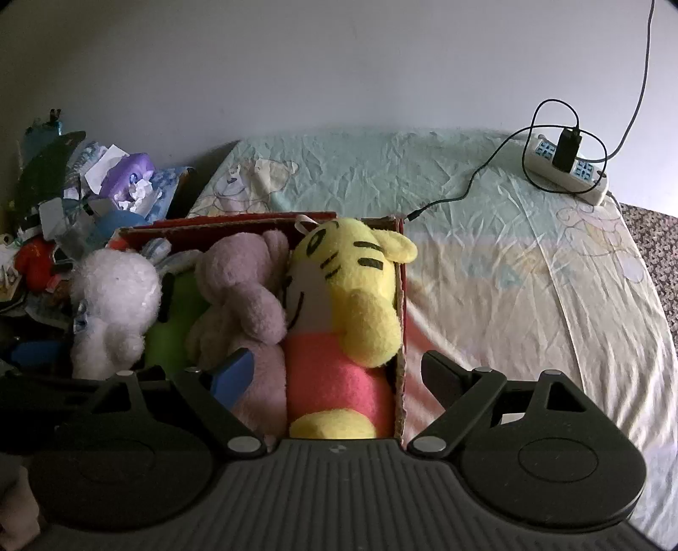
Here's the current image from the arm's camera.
Find the distance between pixel column 345, row 277 and the camera. The camera is 180 mm from pixel column 345, row 277.
I'd like to know how much farther pixel column 401, row 287 is than pixel column 369, row 443 from where the camera is. Around 143 mm, I think.
How far away from the viewer does pixel column 354, row 202 sit? It's roughly 454 mm from the lens.
Which is nearer to us in this shot, pixel column 381, row 265 or pixel column 218, row 170? It looks like pixel column 381, row 265 is nearer.
How far does pixel column 246, row 80 lie from the point of view of this shot? It's 518 mm away.
I'd like to know the distance between pixel column 369, row 443 and pixel column 246, row 80. About 650 mm, straight-line.
